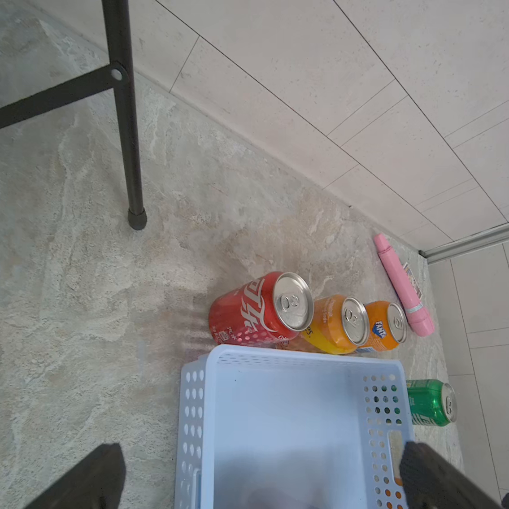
Q1. The red can @ x=260, y=315 — real length? [centimetres] Number only.
A1. 11.5

Q2. Which is closer: the red can @ x=260, y=315, the orange can @ x=389, y=324?
A2. red can

